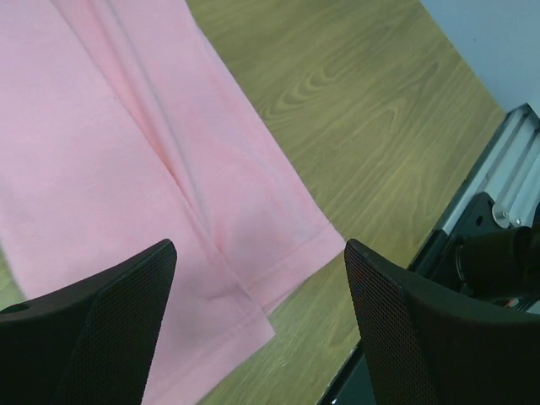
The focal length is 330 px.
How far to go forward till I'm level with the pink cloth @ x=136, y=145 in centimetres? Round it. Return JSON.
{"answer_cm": 10}
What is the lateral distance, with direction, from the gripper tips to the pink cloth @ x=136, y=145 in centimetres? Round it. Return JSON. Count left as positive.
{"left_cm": 9}
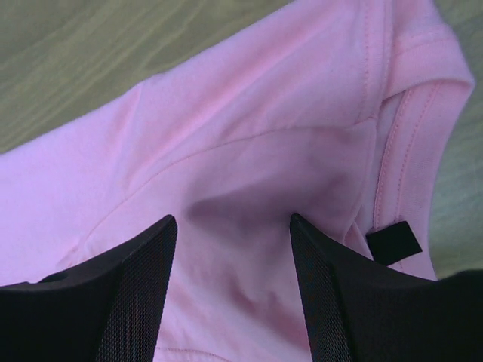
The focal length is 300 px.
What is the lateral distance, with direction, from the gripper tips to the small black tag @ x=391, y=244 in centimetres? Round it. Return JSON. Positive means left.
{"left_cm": -7}
